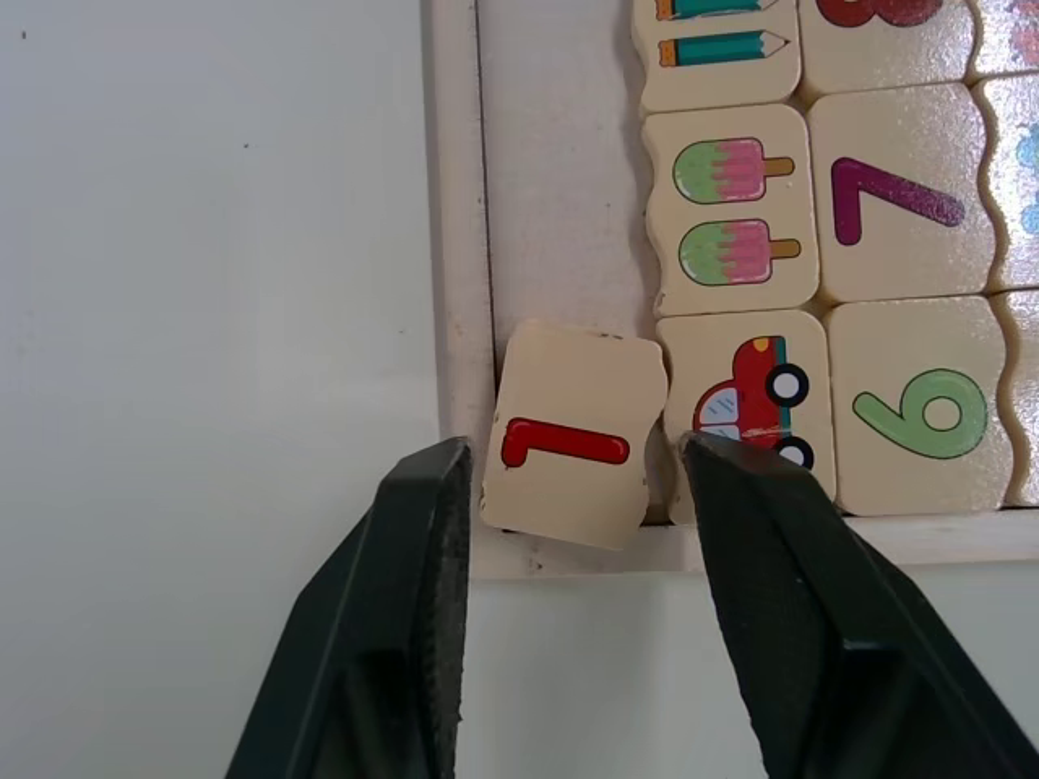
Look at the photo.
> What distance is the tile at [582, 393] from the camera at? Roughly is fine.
~11 cm
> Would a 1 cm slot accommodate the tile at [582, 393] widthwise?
no
